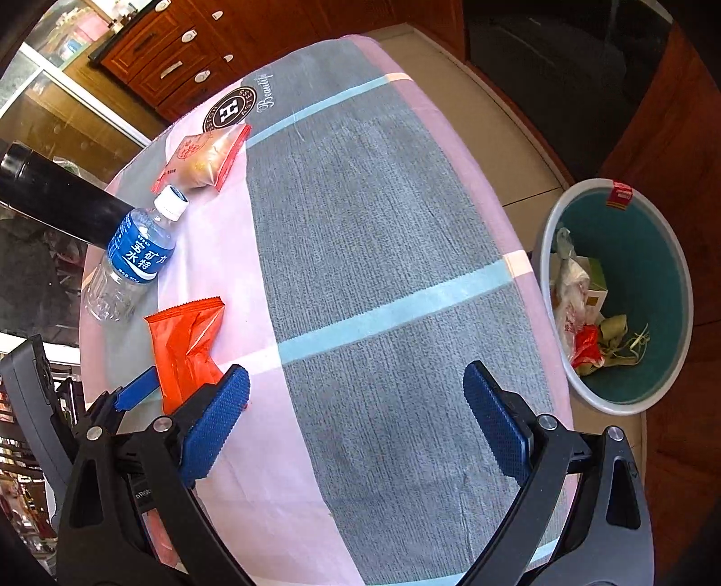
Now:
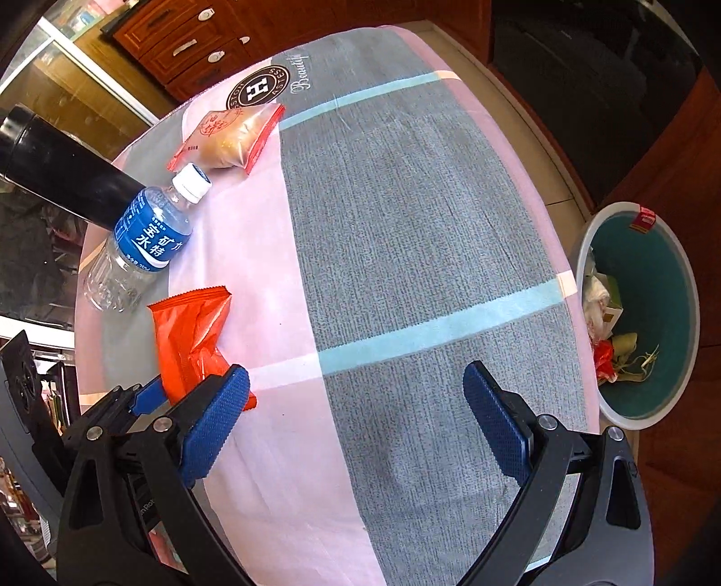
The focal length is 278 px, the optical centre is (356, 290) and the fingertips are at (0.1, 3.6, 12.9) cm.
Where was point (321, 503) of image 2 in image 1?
[290, 488]
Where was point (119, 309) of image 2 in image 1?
[115, 318]
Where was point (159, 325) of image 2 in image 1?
[157, 335]
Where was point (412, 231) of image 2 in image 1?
[356, 228]
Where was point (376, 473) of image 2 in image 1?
[334, 457]
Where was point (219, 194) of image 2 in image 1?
[197, 210]
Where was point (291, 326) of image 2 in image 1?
[255, 322]
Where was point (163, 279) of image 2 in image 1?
[153, 290]
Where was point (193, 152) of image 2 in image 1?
[172, 174]
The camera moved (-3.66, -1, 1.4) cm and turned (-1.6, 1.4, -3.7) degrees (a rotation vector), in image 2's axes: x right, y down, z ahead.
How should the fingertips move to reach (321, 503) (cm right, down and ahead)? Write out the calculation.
In image 1: (290, 488)
Lens distortion: too large to triangulate
Estimated depth ≈ 14.2 cm
Right of the camera ≈ -2.3 cm
Down from the camera ≈ 14.1 cm
Offset = (right, down, depth) - fingertips = (-2.3, 14.1, 14.2) - (0.1, 3.6, 12.9) = (-2.4, 10.5, 1.3) cm
Between the fingers? no
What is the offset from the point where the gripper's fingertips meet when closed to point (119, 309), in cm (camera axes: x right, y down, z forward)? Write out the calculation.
In image 1: (115, 318)
Lens distortion: too large to triangulate
Estimated depth ≈ 18.4 cm
Right of the camera ≈ -21.7 cm
Down from the camera ≈ 1.8 cm
Offset = (right, down, depth) - fingertips = (-21.7, 1.8, 18.4) - (0.1, 3.6, 12.9) = (-21.8, -1.8, 5.5) cm
Between the fingers? no
